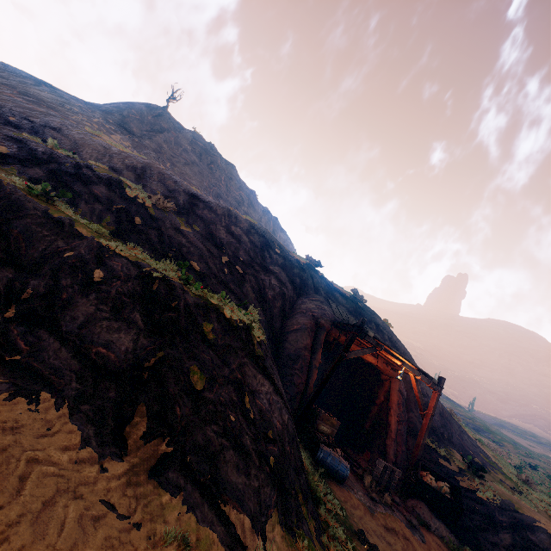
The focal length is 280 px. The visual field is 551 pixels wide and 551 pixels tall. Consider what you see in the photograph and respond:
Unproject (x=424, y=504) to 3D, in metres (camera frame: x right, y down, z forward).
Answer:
(5.13, 7.89, 9.52)

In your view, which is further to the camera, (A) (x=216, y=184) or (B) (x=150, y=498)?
(A) (x=216, y=184)

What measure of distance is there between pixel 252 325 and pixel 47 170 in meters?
8.44

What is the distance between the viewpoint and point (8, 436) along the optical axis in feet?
9.45

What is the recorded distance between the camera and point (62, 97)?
2375 cm

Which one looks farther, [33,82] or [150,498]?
[33,82]

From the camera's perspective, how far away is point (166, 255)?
30.4ft

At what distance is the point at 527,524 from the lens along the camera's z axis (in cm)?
935

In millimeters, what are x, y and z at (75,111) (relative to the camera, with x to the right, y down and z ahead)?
(-15882, -13013, 21859)

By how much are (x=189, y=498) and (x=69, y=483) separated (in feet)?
4.28

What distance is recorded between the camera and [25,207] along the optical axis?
19.3 ft

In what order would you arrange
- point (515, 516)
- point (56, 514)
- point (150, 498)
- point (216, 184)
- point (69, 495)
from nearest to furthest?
point (56, 514), point (69, 495), point (150, 498), point (515, 516), point (216, 184)

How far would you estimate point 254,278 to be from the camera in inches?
482

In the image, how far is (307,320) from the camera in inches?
484

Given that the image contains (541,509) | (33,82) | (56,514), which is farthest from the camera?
(33,82)

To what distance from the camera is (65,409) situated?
11.5 feet

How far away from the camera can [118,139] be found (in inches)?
927

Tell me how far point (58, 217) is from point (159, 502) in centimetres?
619

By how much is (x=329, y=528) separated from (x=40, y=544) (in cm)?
515

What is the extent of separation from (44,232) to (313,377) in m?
9.64

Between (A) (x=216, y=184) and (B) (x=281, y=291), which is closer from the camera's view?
(B) (x=281, y=291)

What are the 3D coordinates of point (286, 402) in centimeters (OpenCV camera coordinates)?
(24, 279, 606)

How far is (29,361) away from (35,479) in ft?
6.07
